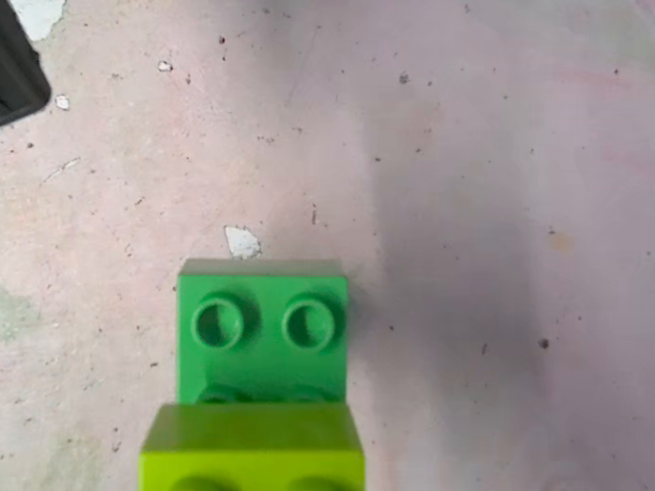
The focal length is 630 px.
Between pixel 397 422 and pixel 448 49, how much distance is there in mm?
120

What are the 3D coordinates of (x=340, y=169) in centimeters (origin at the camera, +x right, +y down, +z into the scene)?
(0.3, -2.5, 21.8)

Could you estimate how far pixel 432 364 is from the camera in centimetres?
23.0

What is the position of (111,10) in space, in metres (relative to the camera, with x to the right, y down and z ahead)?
(-0.073, -0.074, 0.199)

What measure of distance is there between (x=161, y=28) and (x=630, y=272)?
7.02 inches

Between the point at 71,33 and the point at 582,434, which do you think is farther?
the point at 582,434

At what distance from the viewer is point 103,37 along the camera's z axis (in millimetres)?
200

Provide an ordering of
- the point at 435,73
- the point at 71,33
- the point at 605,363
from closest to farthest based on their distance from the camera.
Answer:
the point at 71,33, the point at 435,73, the point at 605,363

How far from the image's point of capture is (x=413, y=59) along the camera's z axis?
217 millimetres

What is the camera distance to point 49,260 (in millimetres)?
206

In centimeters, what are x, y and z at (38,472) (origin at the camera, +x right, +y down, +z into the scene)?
(-10.0, 7.2, 21.4)

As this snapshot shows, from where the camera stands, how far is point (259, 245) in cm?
21.6

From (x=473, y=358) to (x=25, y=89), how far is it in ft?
0.565

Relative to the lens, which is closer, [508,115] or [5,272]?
[5,272]

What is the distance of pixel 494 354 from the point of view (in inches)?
9.19

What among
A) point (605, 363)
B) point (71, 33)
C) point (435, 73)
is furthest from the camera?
point (605, 363)

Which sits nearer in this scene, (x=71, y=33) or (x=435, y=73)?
(x=71, y=33)

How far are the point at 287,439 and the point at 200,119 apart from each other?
140 millimetres

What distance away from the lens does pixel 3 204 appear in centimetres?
20.1

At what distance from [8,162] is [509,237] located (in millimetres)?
172

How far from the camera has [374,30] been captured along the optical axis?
21.4cm

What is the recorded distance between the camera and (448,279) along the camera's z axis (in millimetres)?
228

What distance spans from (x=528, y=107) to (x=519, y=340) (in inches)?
2.93
